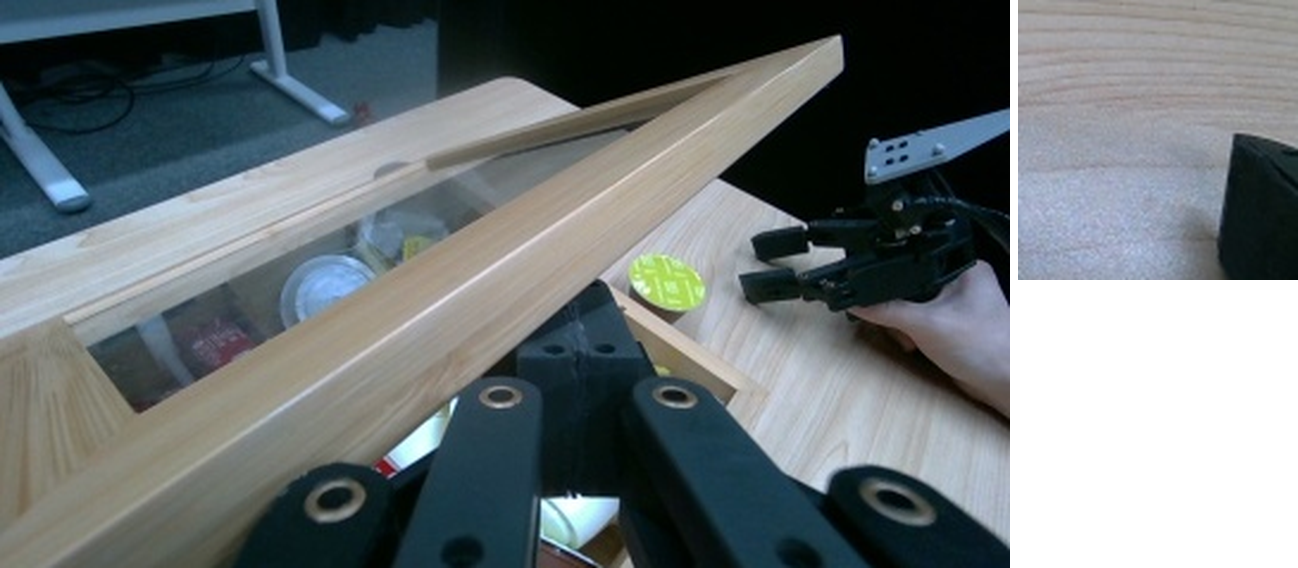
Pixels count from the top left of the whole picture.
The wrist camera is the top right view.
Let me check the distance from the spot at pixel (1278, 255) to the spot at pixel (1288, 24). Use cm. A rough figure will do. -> Roughly 8 cm in a straight line.
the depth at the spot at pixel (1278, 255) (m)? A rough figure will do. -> It's roughly 0.08 m from the lens.
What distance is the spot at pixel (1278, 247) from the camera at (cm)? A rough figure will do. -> The depth is 8 cm.
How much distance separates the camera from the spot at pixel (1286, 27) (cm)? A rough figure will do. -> It's about 15 cm away.
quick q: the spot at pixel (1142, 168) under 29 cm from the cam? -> yes
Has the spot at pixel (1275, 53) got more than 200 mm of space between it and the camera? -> no
